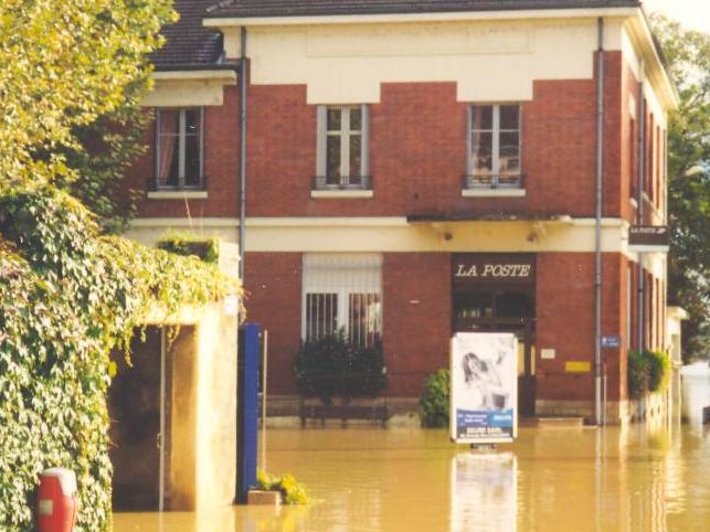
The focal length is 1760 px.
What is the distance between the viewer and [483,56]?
38173 millimetres

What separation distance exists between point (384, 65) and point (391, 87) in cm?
51

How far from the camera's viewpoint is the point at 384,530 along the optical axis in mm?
17922

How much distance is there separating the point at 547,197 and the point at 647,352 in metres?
8.01

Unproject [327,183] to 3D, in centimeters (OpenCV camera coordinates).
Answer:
(-61, -182, 3897)

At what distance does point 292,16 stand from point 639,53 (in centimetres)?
864

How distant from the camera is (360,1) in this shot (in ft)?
127

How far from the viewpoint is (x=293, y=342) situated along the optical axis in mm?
38712

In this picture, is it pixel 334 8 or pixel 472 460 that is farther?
pixel 334 8

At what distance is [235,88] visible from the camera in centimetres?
3915

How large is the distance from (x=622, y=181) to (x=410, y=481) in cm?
1562

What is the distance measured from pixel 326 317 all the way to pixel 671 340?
24200mm

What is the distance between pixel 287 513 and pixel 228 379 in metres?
1.65

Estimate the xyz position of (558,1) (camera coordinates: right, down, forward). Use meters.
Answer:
(4.32, -5.62, 37.40)

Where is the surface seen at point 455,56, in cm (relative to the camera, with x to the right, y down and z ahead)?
(219, -455, 3829)

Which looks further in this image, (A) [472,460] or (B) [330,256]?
(B) [330,256]

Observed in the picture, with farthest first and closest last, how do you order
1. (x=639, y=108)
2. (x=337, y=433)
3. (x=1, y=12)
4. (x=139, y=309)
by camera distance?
(x=639, y=108) → (x=337, y=433) → (x=1, y=12) → (x=139, y=309)

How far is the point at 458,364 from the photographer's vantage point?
29226mm

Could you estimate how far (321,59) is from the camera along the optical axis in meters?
38.8

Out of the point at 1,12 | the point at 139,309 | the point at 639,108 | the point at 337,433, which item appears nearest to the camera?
the point at 139,309

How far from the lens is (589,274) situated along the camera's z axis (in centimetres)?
3759

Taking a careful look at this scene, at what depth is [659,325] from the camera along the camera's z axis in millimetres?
51604

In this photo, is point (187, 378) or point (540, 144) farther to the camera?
point (540, 144)
